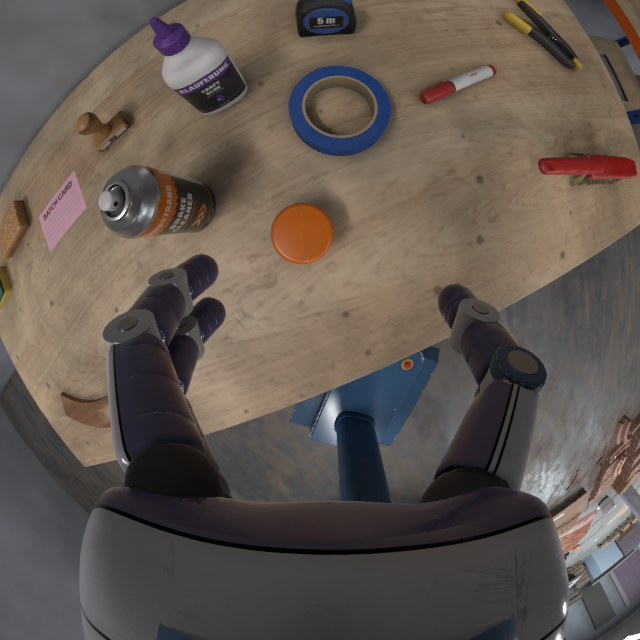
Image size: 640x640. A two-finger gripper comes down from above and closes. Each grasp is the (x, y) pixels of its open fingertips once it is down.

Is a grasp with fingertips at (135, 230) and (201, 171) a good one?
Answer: No

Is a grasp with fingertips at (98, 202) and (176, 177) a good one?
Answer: Yes

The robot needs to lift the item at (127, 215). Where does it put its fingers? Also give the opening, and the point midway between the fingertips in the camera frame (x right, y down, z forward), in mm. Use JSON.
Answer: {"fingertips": [[106, 230], [161, 166]], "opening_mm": 76, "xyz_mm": [-154, -98, 179]}

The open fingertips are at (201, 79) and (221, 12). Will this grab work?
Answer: No

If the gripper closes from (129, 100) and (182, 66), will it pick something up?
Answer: No

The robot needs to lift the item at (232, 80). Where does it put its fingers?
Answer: [[143, 63], [202, 18]]

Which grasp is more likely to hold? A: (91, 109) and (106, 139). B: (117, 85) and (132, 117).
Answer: A

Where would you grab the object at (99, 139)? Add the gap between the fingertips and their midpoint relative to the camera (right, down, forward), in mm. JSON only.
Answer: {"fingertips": [[81, 145], [110, 107]], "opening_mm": 64, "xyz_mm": [-290, -250, 219]}

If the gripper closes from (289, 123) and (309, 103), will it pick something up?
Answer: No

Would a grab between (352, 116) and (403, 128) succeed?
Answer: Yes

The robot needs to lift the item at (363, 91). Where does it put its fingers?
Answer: [[281, 107], [317, 110]]

